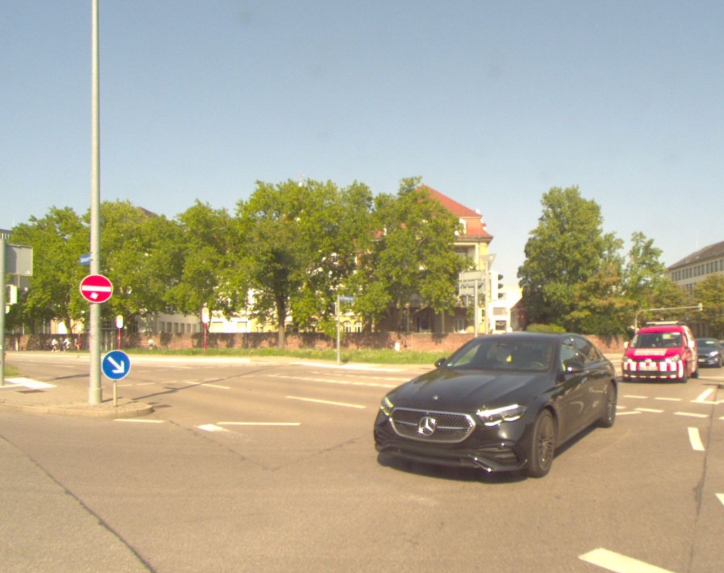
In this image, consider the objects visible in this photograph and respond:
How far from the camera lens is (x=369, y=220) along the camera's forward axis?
5406cm

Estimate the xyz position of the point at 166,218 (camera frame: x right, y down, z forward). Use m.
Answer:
(-20.71, -7.00, 59.29)

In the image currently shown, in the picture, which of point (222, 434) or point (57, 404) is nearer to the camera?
point (222, 434)

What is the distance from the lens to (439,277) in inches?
2278

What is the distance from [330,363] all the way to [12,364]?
44.6 ft

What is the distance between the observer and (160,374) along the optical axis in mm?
21821

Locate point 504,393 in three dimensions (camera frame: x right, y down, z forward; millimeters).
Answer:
(1618, 1190, 5536)

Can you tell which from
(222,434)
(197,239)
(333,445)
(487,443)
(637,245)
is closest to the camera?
(487,443)

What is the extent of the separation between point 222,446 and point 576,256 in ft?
214

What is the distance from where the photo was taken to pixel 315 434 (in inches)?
322

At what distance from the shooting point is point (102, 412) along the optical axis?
1092 centimetres

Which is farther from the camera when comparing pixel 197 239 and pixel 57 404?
pixel 197 239

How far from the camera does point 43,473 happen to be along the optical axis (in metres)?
6.60

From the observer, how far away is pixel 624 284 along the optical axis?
63.4 metres

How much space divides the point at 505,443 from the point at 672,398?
27.4 feet

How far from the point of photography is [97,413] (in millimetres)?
10809

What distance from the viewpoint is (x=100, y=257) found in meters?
61.4

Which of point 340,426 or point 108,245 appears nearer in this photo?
point 340,426

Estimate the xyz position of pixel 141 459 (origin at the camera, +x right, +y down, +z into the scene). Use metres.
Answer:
(-2.91, 2.34, 7.08)

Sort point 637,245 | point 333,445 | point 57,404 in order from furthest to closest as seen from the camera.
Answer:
point 637,245 > point 57,404 > point 333,445

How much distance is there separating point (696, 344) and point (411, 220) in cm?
4030

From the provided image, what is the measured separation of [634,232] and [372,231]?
33707mm

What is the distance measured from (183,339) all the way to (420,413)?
61207 millimetres
